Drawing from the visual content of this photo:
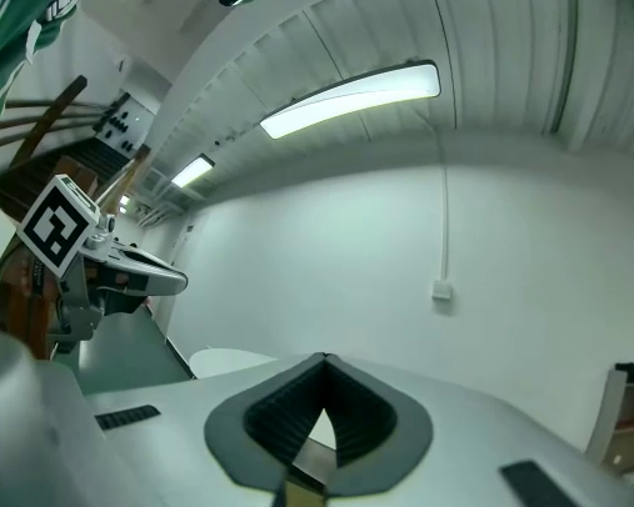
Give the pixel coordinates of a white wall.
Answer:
(523, 236)

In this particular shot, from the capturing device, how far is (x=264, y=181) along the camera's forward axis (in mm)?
2071

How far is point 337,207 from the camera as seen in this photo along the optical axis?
4.387 ft

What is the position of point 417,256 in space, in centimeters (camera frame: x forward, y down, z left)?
(92.1, 1.2, -52.5)

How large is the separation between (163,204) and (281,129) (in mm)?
3761

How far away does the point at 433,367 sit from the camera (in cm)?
67.6

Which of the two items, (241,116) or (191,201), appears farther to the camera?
(191,201)

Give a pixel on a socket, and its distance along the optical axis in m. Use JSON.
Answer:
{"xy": [438, 289], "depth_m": 0.773}

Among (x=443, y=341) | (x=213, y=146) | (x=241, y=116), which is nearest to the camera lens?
(x=443, y=341)

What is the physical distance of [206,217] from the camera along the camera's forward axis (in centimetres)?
264.1

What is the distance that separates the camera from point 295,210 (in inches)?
61.61

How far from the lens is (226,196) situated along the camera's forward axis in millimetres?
2502

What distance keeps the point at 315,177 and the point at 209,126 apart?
1.347 meters

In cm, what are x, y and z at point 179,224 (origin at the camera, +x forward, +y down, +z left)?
(347.9, -64.6, 287.5)

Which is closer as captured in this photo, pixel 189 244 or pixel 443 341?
pixel 443 341

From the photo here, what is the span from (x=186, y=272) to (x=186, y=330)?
2.809ft

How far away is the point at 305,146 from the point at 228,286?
1.542 m

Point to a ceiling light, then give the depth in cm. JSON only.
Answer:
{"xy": [353, 95], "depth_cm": 86.1}

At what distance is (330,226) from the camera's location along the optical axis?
1.298 metres

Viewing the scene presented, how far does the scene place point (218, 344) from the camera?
4.812 ft
